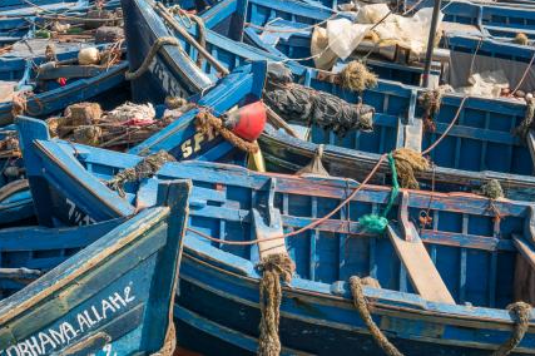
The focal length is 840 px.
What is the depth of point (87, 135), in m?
8.602
